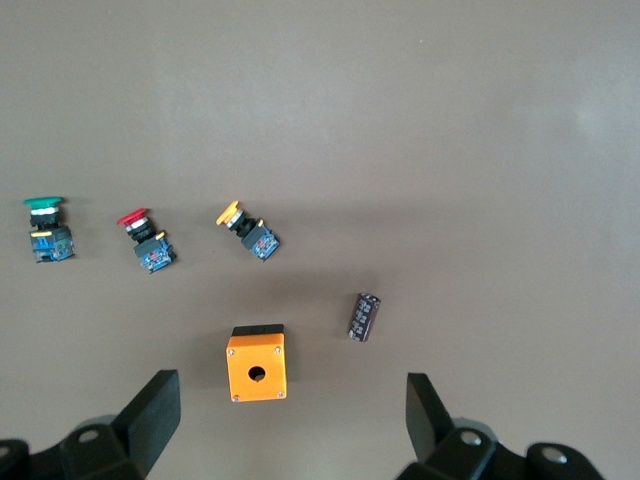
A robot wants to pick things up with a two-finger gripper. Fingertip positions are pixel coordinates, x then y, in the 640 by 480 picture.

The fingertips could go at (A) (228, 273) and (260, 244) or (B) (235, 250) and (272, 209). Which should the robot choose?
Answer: B

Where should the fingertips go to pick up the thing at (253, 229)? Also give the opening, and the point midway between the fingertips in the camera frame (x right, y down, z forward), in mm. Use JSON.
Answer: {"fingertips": [[237, 244], [266, 212]], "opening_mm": 58, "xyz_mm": [-92, -17, 508]}

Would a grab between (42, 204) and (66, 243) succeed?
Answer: No

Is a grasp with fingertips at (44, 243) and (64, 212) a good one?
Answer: No

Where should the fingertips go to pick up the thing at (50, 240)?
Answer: [[26, 222], [80, 268]]

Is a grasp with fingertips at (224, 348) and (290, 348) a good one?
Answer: Yes

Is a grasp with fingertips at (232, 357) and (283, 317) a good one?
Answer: No

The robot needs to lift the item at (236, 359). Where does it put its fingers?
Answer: [[225, 363], [292, 359]]

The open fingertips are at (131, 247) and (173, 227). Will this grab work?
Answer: Yes

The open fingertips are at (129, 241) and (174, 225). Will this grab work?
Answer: Yes

